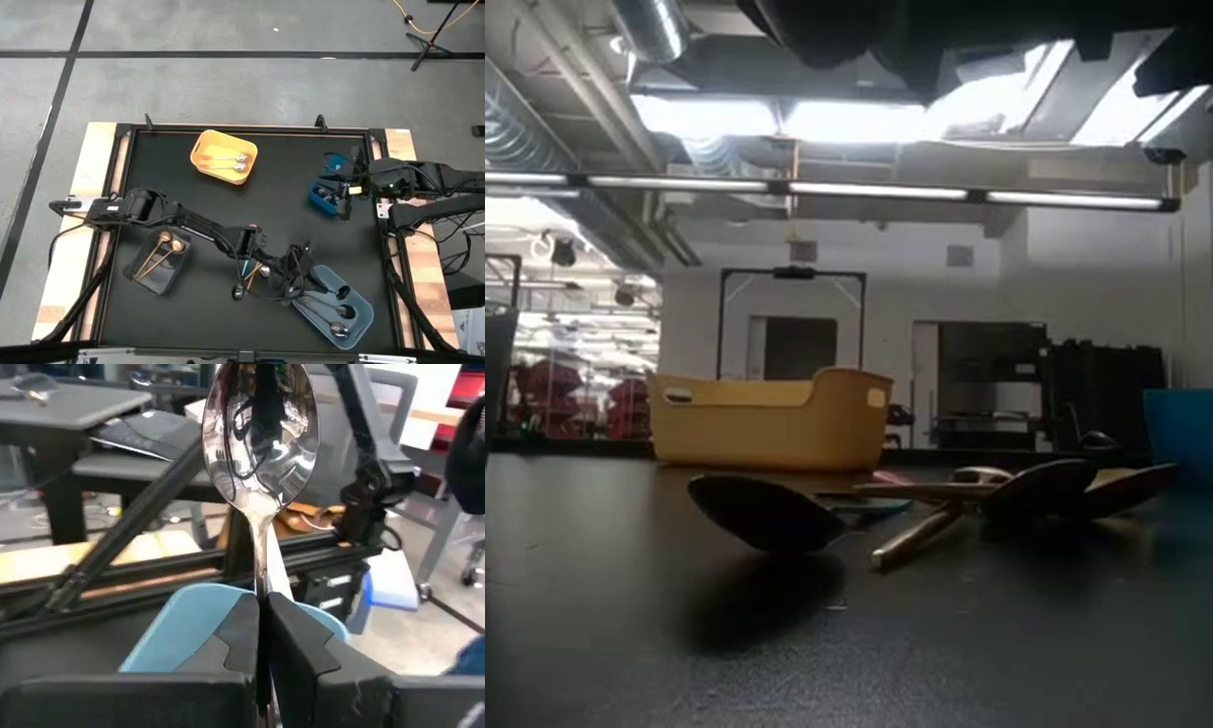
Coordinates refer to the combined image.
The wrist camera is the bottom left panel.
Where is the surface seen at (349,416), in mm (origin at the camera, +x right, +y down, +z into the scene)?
(164, -201, 513)

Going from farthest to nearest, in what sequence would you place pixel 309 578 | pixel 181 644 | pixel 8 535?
pixel 8 535
pixel 309 578
pixel 181 644

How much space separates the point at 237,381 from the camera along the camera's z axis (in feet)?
0.353

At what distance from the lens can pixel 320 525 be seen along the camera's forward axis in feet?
3.049

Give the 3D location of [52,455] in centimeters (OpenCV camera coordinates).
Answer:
(-34.8, -16.6, 58.4)

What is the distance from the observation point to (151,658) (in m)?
0.231

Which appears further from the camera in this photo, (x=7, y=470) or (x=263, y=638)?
(x=7, y=470)

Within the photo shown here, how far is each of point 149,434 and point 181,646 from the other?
1.856 ft

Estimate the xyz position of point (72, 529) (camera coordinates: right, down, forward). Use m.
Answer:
(-0.355, -0.035, 0.665)

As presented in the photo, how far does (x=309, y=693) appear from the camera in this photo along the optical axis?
0.207 ft

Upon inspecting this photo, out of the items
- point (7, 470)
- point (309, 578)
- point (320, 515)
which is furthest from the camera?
point (7, 470)

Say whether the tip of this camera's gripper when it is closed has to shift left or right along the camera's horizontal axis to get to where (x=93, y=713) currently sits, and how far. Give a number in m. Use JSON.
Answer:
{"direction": "left", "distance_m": 0.022}

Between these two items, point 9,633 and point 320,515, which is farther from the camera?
point 320,515

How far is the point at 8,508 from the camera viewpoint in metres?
2.325

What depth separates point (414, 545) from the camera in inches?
88.73

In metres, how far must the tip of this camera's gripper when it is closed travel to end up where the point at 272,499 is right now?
0.036

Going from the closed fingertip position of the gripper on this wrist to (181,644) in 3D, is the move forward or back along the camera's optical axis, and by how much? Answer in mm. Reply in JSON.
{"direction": "forward", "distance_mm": 161}

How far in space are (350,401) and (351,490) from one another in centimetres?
13.4

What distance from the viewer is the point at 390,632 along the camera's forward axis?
1.625 metres

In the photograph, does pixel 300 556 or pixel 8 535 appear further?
pixel 8 535

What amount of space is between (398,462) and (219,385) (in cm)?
43.9

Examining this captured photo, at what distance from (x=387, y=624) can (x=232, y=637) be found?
180.4 centimetres

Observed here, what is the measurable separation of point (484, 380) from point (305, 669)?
11.788 feet

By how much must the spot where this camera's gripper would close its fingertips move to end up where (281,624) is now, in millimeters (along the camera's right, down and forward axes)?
(4, -1, -28)

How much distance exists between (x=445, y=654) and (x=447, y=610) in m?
0.387

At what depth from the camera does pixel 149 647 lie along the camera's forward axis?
0.745 feet

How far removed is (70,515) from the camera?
0.650 metres
